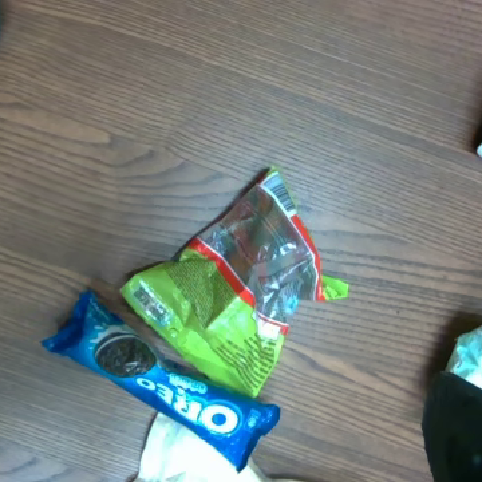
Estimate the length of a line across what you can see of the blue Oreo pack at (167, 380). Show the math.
True span ≈ 17.9 cm
Edges: (70, 319), (258, 438)
Span in pixels = √((258 − 70)² + (438 − 319)²) = 222 px
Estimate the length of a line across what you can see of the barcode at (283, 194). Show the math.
True span ≈ 3.3 cm
Edges: (268, 177), (295, 207)
Span in pixels = √((295 − 268)² + (207 − 177)²) = 40 px
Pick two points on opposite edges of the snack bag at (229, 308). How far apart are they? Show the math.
True span ≈ 14.0 cm
Edges: (177, 350), (313, 243)
Span in pixels = √((313 − 177)² + (350 − 243)²) = 173 px
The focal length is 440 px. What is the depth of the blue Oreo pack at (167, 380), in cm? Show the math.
Distance from the camera = focal length × true span / span in pixels = 440 × 17.9 / 222 = 35.5 cm
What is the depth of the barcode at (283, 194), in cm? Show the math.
Distance from the camera = focal length × true span / span in pixels = 440 × 3.3 / 40 = 36.3 cm
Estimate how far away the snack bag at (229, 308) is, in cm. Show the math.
Distance from the camera = focal length × true span / span in pixels = 440 × 14.0 / 173 = 35.6 cm
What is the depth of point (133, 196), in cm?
37.7
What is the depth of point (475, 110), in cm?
39.5
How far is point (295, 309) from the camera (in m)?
0.38
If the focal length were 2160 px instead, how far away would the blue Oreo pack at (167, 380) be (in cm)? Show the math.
Distance from the camera = focal length × true span / span in pixels = 2160 × 17.9 / 222 = 174.2 cm
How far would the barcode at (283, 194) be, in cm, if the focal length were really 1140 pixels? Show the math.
Distance from the camera = focal length × true span / span in pixels = 1140 × 3.3 / 40 = 94.0 cm
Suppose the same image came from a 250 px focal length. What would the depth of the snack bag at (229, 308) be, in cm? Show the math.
Distance from the camera = focal length × true span / span in pixels = 250 × 14.0 / 173 = 20.2 cm
